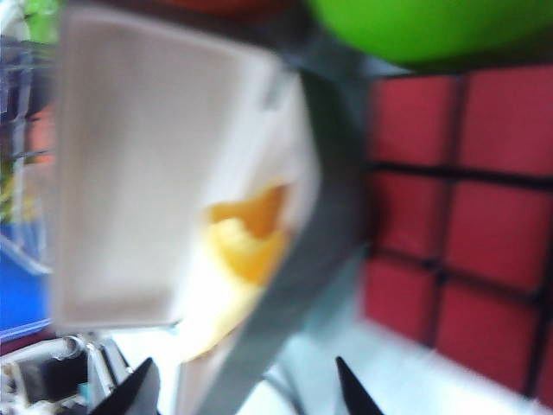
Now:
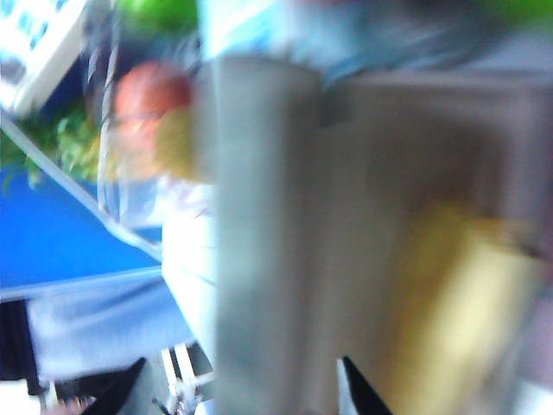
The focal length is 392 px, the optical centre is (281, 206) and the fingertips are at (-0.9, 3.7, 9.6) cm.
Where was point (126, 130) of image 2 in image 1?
[41, 164]
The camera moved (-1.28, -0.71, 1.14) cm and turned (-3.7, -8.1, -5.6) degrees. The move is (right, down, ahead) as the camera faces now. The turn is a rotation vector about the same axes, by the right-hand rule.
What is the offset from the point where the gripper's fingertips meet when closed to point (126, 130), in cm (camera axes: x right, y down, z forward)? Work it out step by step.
Same point in image 1: (41, 164)
Lens distortion: small, but there's too little parallax to triangulate reliably
Depth by eye ~ 31.2 cm
Right of the camera = (x - centre x) * depth / focal length = (126 - 281) * 31.2 / 392 = -12.3 cm
Down from the camera = (y - centre y) * depth / focal length = (130 - 206) * 31.2 / 392 = -6.0 cm
From the fingertips = (right, down, depth) - fingertips = (-12.3, -6.0, 31.2) - (-0.9, 3.7, 9.6) = (-11.4, -9.7, 21.6) cm
If I closed now, would that point be between the fingertips? no
